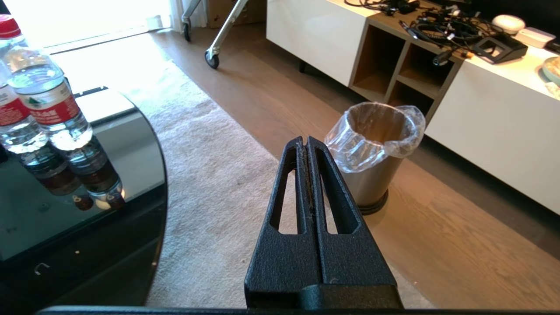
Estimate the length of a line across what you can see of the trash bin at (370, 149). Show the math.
Actual size: about 21.1 cm
Opposite edges: (333, 128), (398, 165)
Apparent size = sqrt((398 - 333)^2 + (165 - 128)^2) = 75 px
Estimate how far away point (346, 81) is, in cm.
129.0
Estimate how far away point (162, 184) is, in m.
0.459
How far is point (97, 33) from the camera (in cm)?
177.4
